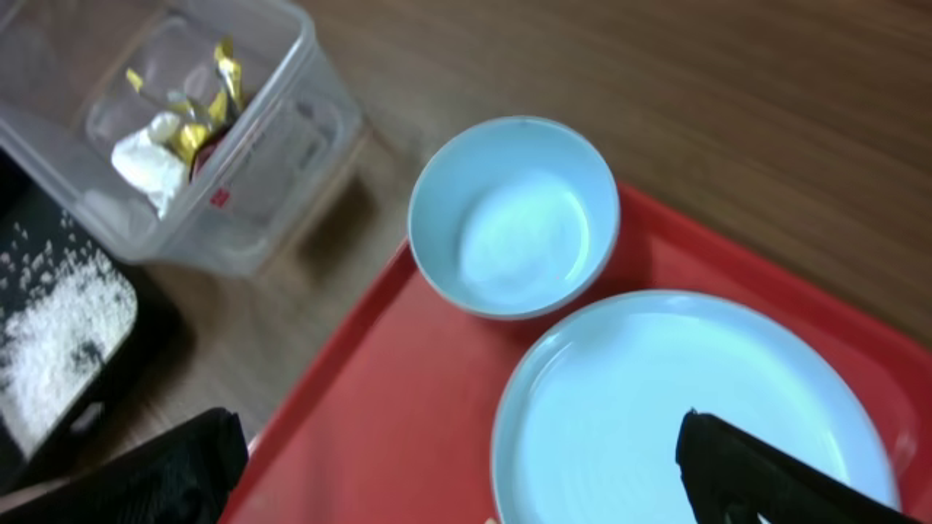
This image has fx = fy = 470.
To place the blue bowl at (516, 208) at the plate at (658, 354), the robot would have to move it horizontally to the right in the image.
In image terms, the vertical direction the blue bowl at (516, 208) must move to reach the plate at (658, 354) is down.
